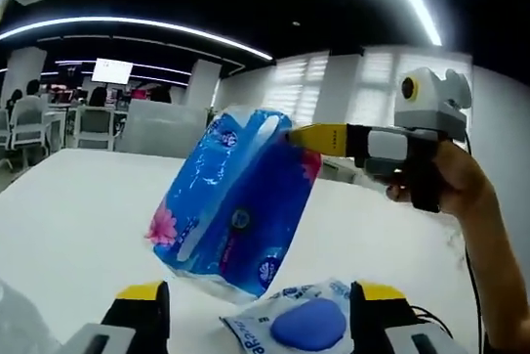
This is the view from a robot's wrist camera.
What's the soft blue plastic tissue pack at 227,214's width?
About 0.092 m.
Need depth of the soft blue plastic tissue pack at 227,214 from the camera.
About 0.127 m.
